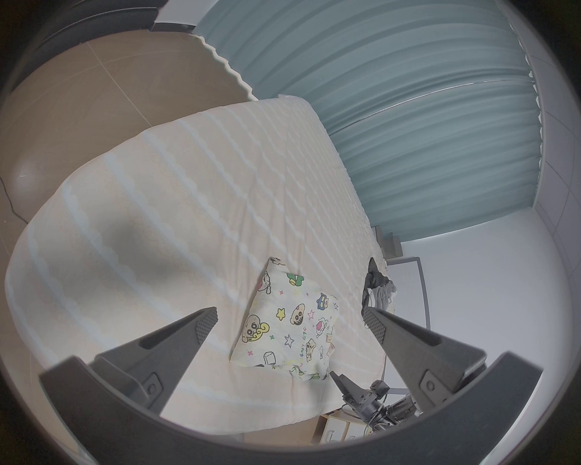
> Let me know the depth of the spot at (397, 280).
~1553 mm
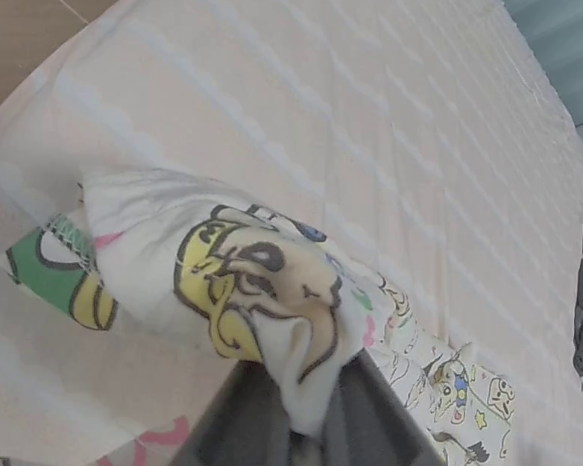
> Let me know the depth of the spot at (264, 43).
~331 mm
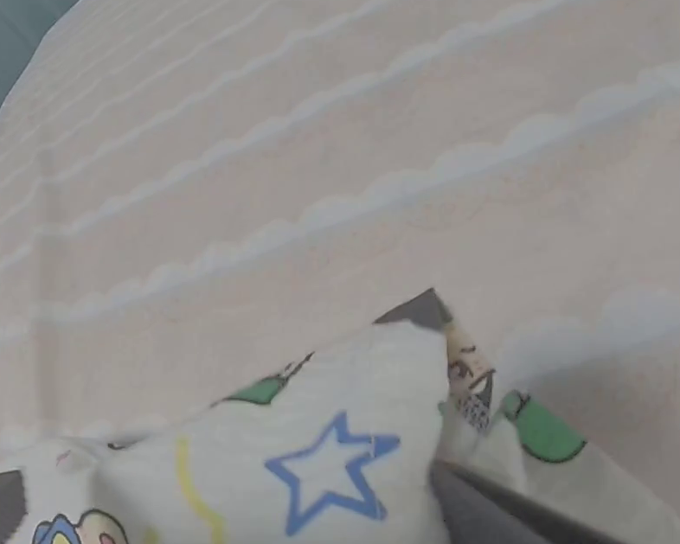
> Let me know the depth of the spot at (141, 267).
~217 mm
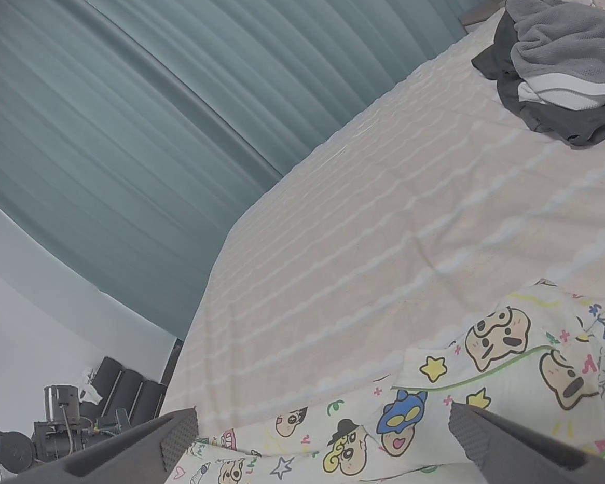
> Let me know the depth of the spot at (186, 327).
~2103 mm
